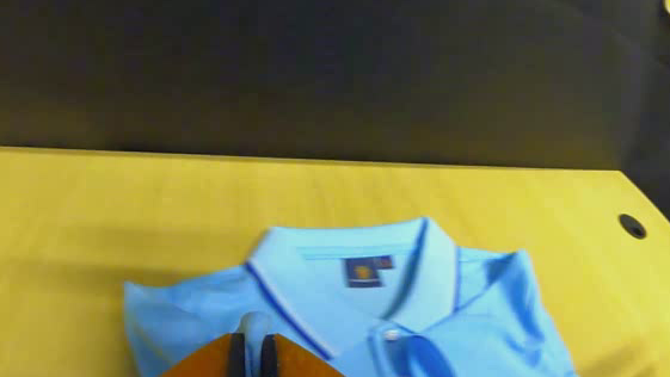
- the shirt near <437, 327> distance from the surface at <120, 162>: 300 mm
- extra depth of the shirt near <437, 327> over the surface at <124, 368>: 60 mm
- camera depth of the surface at <173, 190>: 300 mm
- the surface at <401, 93> camera depth: 299 mm
- camera depth of the surface at <74, 316>: 195 mm
- closer to camera (the surface at <315, 69> vs the surface at <120, 162>): The surface at <315, 69>
